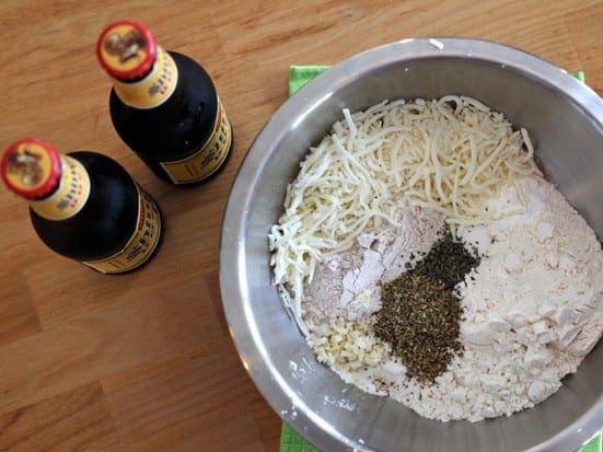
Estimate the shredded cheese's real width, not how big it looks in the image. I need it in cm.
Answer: 8.6 cm.
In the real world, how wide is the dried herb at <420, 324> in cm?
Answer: 5.0 cm.
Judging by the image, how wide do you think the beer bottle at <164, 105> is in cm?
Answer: 5.6 cm.
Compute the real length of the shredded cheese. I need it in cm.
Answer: 15.4 cm.
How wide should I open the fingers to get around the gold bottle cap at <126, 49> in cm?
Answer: 2.9 cm.
